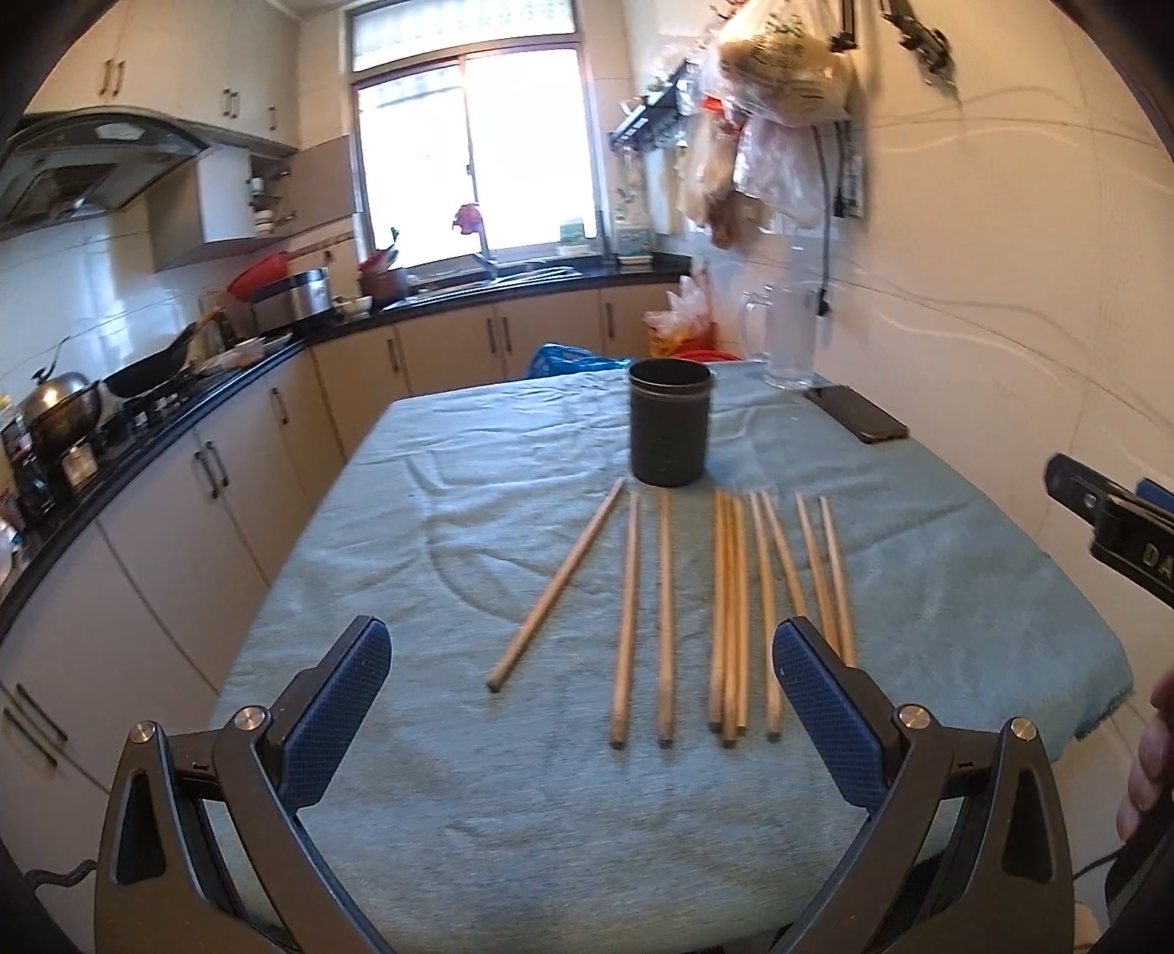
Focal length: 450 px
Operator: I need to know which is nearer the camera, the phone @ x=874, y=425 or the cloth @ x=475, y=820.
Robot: The cloth.
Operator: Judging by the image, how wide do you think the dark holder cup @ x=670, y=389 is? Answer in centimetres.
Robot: Approximately 6.9 cm.
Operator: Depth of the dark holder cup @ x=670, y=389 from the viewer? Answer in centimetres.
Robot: Approximately 35.5 cm.
